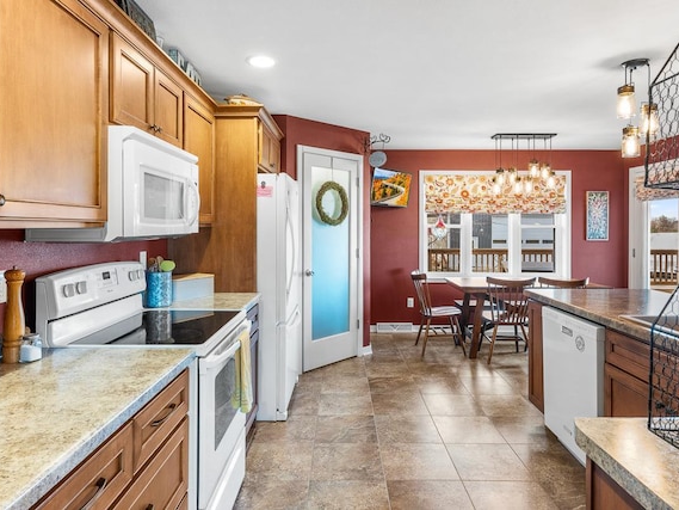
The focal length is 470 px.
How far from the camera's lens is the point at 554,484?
240cm

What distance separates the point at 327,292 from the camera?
4.64 m

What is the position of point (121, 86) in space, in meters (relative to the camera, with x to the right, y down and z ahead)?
(-0.87, -0.67, 1.87)

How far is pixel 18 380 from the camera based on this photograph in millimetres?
1358

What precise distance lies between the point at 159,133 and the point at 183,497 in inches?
62.8

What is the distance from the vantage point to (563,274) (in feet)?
19.9

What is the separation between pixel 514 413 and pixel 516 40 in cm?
246

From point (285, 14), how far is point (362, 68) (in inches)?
34.4

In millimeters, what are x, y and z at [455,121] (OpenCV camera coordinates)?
(1133, -1308, 4585)

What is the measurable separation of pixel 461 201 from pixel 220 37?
4047 millimetres

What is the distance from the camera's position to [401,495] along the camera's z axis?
2.31m

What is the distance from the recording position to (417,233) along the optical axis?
5.99 m

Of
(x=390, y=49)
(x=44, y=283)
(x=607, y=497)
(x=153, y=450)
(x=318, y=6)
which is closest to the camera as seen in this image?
(x=607, y=497)

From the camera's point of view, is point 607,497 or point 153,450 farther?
point 153,450

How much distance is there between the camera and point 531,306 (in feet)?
10.5

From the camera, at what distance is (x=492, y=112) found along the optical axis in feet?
14.1

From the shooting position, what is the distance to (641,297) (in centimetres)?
298

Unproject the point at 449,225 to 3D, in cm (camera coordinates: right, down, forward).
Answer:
(145, -39, 619)

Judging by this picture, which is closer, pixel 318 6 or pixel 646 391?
pixel 646 391

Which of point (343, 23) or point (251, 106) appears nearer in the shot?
point (343, 23)

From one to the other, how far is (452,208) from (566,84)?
263 centimetres

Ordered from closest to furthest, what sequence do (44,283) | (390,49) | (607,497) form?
(607,497)
(44,283)
(390,49)

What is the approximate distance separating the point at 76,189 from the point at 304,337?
2.99 metres
